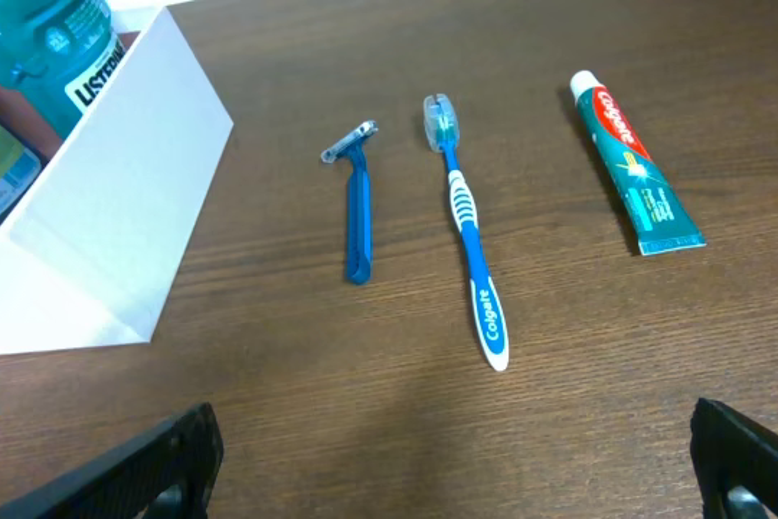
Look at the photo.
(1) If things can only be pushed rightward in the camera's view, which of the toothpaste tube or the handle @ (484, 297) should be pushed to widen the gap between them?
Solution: The toothpaste tube.
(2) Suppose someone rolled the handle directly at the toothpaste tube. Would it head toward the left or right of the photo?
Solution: Right.
